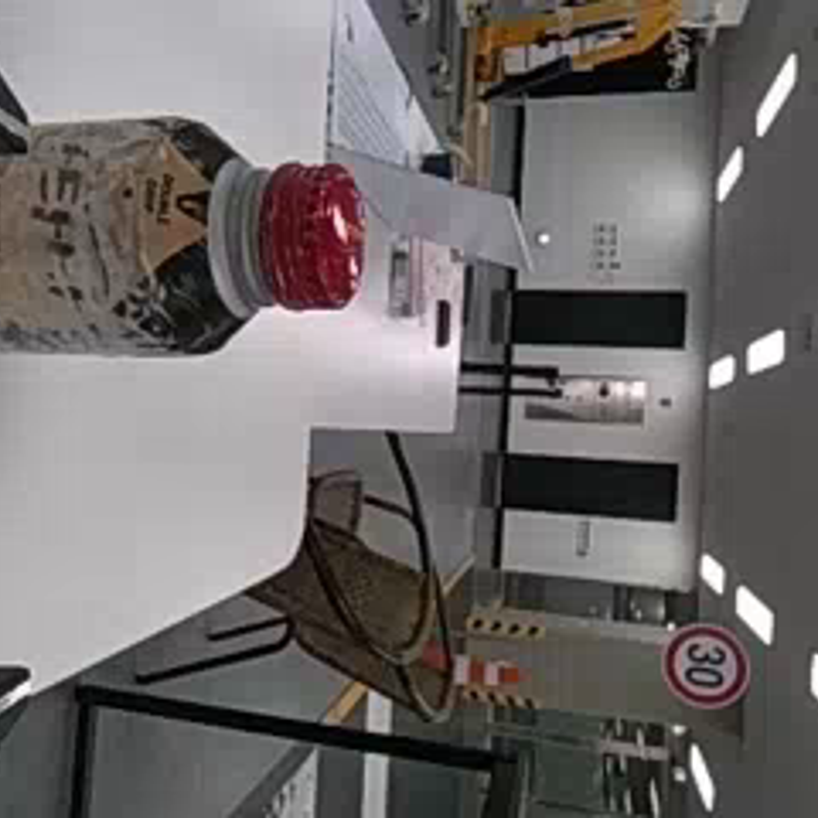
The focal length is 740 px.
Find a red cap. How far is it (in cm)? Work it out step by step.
Position in the image: (311, 230)
Edge pixels: (311, 168), (311, 308)
Size in the image = 308 - 168 = 140 px
Physical size ≈ 3.5 cm
Distance = focal length × physical size / size in the image = 740 × 3.5 / 140 = 18.5 cm
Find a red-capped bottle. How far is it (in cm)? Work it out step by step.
Position in the image: (110, 247)
Edge pixels: (115, 124), (115, 352)
Size in the image = 352 - 124 = 228 px
Physical size ≈ 5.9 cm
Distance = focal length × physical size / size in the image = 740 × 5.9 / 228 = 19.1 cm
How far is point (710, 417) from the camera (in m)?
8.477
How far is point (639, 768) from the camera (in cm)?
872.5
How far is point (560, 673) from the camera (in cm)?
683.3
